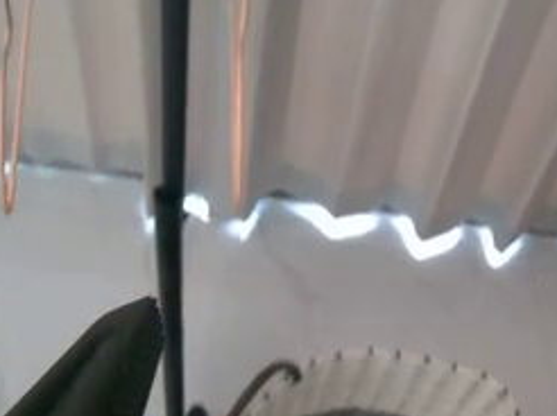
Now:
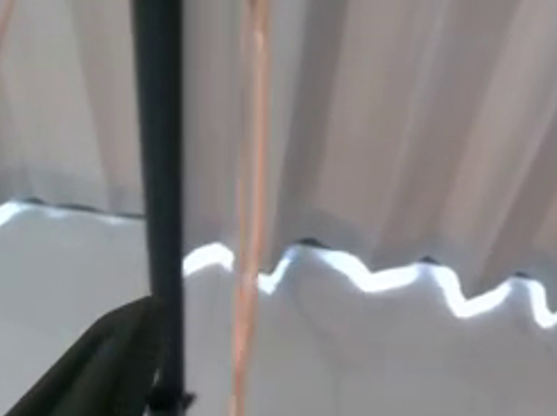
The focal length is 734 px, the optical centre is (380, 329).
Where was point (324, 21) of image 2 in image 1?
out of view
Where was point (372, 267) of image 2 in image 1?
[336, 214]
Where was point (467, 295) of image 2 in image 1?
[422, 237]
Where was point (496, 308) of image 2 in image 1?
[450, 251]
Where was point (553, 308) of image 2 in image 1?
[500, 249]
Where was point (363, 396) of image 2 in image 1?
[331, 325]
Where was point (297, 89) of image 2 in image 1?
[263, 39]
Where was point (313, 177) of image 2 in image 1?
[279, 127]
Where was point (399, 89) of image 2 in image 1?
[352, 38]
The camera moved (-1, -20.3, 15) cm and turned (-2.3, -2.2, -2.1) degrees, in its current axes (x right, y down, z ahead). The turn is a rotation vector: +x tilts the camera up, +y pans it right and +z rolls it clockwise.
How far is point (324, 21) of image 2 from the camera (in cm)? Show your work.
In image 1: out of view, so can't triangulate
Estimated depth ≈ 103.5 cm
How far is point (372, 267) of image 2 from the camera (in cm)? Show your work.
In image 1: (336, 214)
Lens distortion: small
With the camera's turn undone = (336, 214) rotated by (2.3, 2.2, 2.1) degrees = (369, 183)
Disparity in y = 183 − 267 = -84 px
Pixels from centre = 183 − 329 = -146 px
Depth = (focal length × move down − pixels from centre × move ahead) / disparity = (734 × (-20.3) − (-146) × 15) / (-84) = (-14900.2 − (-2190)) / (-84) = -12710.2 / (-84) = 151.3 cm
